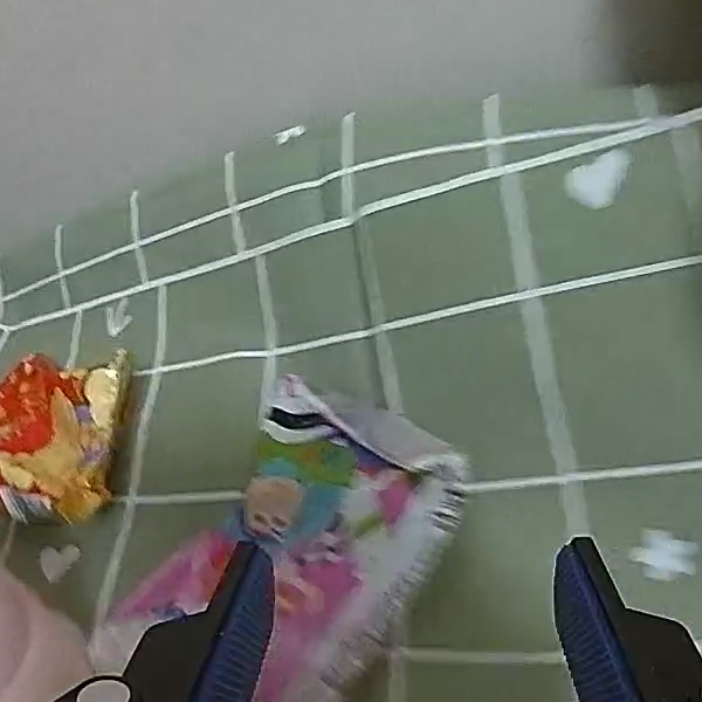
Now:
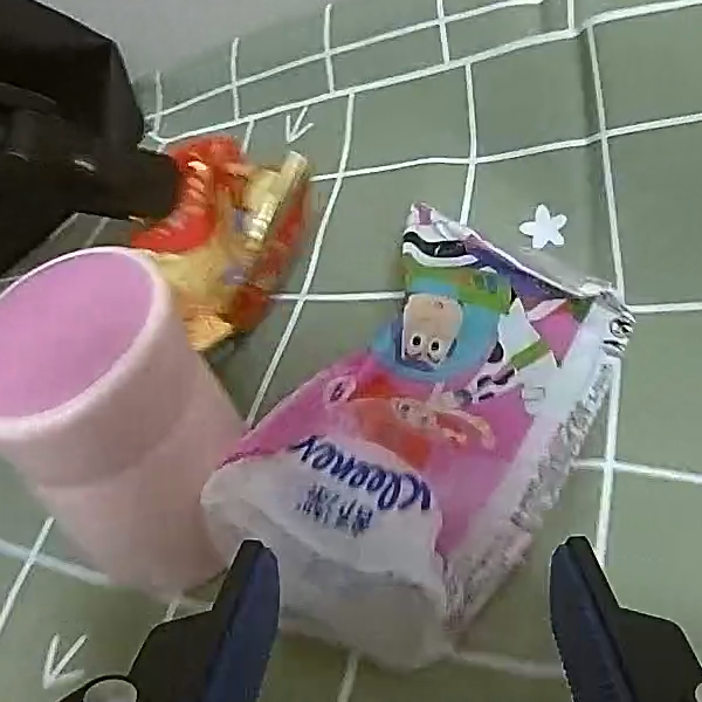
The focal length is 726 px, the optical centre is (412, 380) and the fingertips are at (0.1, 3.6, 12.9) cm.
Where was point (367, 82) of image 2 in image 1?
[174, 273]
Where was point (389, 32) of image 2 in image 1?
[188, 222]
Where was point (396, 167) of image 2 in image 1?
[205, 362]
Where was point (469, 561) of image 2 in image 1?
out of view
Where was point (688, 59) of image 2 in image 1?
[453, 246]
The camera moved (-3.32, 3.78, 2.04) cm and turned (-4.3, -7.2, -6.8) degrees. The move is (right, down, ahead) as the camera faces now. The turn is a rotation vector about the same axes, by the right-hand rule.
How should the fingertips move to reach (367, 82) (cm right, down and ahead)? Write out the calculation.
Match in image 1: (174, 273)
Lens distortion: too large to triangulate
Depth ~ 24.1 cm
Right of the camera ~ -1.6 cm
Down from the camera ~ -10.5 cm
Offset = (right, down, depth) - fingertips = (-1.6, -10.5, 24.1) - (0.1, 3.6, 12.9) = (-1.7, -14.1, 11.2) cm
Between the fingers? no
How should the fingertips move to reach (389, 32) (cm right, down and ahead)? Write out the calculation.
Match in image 1: (188, 222)
Lens distortion: too large to triangulate
Depth ~ 23.6 cm
Right of the camera ~ -0.8 cm
Down from the camera ~ -12.3 cm
Offset = (right, down, depth) - fingertips = (-0.8, -12.3, 23.6) - (0.1, 3.6, 12.9) = (-0.9, -15.9, 10.7) cm
Between the fingers? no
